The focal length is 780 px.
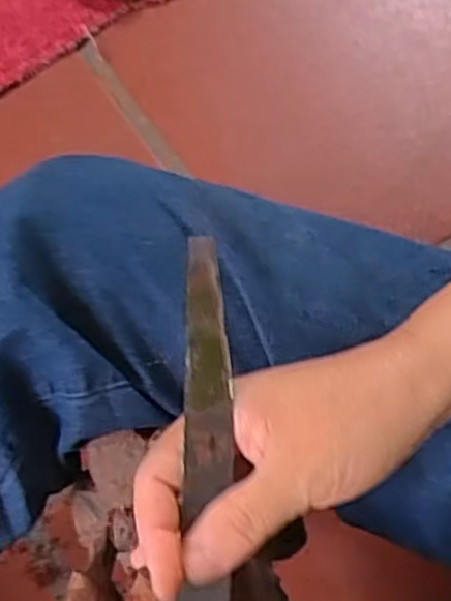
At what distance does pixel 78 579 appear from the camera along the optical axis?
1.204ft

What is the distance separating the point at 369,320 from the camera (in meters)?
0.369

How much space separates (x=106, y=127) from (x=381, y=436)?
494mm

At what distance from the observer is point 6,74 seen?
71.6 cm

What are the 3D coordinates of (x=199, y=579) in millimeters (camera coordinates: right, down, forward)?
(-10, 102, 280)

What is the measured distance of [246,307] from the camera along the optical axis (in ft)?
1.177

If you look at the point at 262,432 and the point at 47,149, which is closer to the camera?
the point at 262,432

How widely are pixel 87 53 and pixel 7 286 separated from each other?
0.444 m

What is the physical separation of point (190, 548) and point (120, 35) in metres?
0.570

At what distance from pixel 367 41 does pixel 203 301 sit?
523mm

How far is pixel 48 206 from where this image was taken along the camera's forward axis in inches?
14.20

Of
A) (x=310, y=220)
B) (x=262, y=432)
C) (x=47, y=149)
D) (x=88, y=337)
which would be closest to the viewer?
(x=262, y=432)

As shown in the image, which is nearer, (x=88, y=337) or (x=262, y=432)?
(x=262, y=432)

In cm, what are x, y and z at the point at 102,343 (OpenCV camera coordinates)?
(-5.5, 2.0, 35.0)

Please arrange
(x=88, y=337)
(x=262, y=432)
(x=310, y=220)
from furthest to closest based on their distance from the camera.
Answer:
(x=310, y=220)
(x=88, y=337)
(x=262, y=432)

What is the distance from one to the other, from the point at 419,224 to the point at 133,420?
1.253 feet

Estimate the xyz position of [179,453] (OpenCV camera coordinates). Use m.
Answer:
(-0.017, 0.058, 0.289)

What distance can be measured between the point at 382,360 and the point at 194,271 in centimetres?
7.8

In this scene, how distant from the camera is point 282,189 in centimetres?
66.3

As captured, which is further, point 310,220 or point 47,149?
point 47,149

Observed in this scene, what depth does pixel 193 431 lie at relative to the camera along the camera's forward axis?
29.0 centimetres

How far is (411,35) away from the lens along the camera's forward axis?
2.425 ft

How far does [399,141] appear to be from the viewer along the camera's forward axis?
2.257 ft
